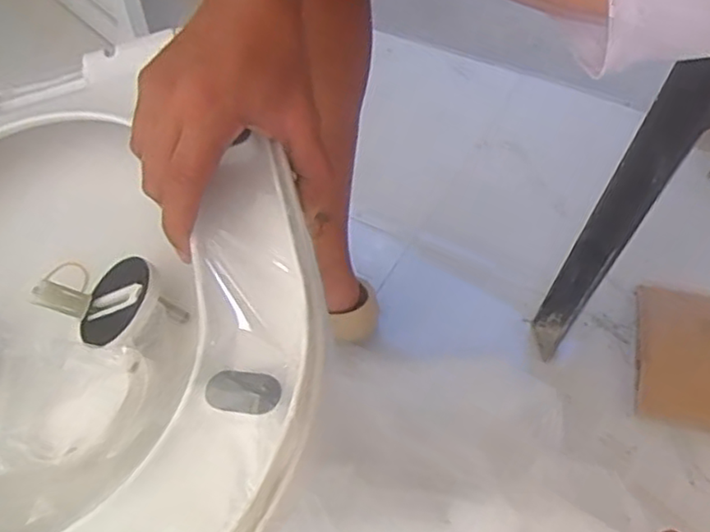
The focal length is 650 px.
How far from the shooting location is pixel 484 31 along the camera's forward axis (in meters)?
1.266

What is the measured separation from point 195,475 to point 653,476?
1.847 ft

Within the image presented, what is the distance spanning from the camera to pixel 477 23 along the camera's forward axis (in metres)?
1.261

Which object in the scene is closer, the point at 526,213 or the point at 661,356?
the point at 661,356

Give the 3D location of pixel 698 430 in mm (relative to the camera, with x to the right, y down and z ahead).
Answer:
(376, 181, 692)

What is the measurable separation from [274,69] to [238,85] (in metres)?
0.024

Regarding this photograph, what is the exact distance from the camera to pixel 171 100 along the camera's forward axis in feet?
1.169

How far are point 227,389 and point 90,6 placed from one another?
0.978 metres

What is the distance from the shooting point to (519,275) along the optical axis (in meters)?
0.847

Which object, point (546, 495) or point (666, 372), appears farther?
point (666, 372)

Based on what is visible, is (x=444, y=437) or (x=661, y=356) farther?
(x=661, y=356)

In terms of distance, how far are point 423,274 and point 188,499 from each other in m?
0.591

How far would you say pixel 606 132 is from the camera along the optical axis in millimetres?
1033

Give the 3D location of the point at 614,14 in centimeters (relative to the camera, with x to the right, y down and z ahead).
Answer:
(16.5, -15.8, 42.9)

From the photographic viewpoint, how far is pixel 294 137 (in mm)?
388

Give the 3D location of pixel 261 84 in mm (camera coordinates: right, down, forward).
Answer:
(-50, -96, 363)

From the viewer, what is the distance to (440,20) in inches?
49.06

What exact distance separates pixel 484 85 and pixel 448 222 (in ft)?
0.938

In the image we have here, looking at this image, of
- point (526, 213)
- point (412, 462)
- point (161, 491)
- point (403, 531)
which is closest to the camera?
point (161, 491)

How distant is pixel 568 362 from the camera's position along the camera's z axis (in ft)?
2.522

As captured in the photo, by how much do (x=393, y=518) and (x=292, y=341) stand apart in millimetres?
295

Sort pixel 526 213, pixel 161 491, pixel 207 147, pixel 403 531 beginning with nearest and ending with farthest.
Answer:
pixel 161 491 → pixel 207 147 → pixel 403 531 → pixel 526 213

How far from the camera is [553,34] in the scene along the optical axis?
1268 mm
